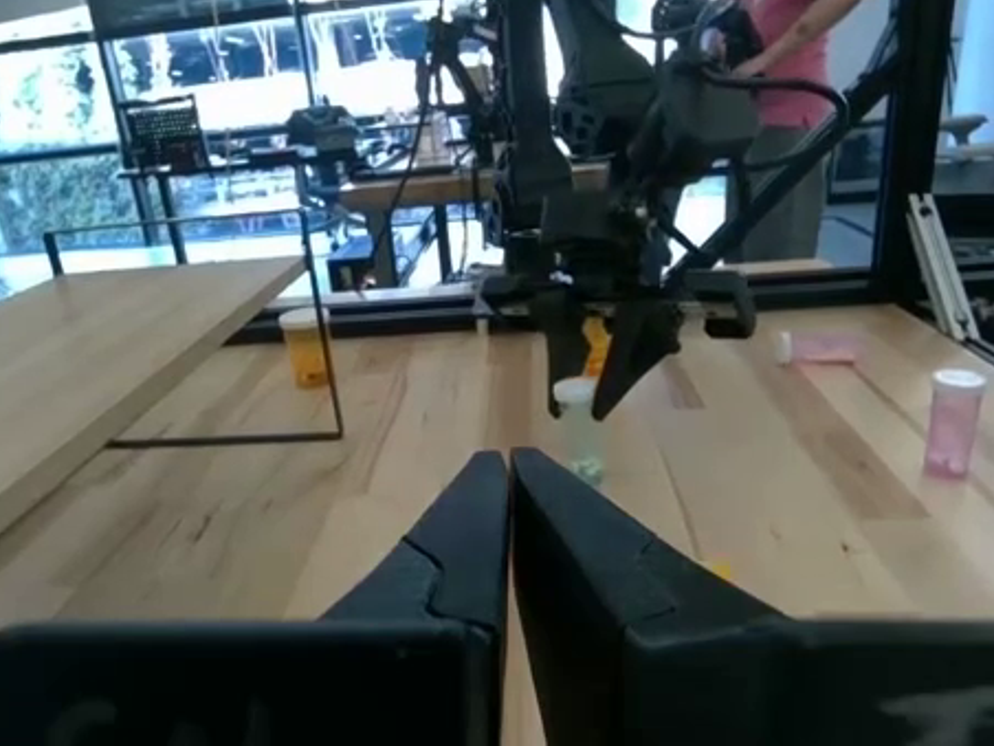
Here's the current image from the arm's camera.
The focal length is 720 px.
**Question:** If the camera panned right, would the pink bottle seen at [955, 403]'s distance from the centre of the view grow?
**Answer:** no

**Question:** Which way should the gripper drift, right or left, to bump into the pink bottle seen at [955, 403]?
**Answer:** right

